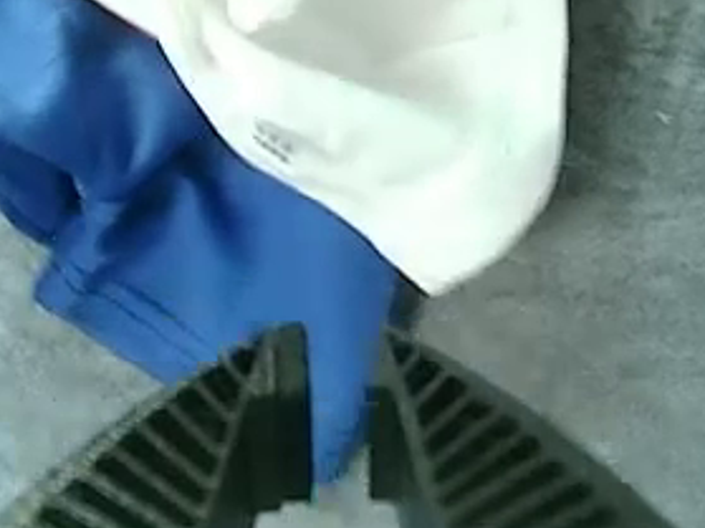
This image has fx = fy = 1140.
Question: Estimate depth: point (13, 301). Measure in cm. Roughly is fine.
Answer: Roughly 33 centimeters from the viewpoint.

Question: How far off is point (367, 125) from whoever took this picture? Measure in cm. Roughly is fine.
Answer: Roughly 23 centimeters from the viewpoint.

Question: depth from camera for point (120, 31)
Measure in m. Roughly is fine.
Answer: Roughly 0.28 meters from the viewpoint.

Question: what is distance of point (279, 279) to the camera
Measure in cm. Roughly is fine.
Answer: Close to 30 centimeters.

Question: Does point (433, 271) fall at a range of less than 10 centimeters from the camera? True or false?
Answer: false

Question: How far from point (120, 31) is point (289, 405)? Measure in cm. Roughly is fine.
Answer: It comes to 18 centimeters.

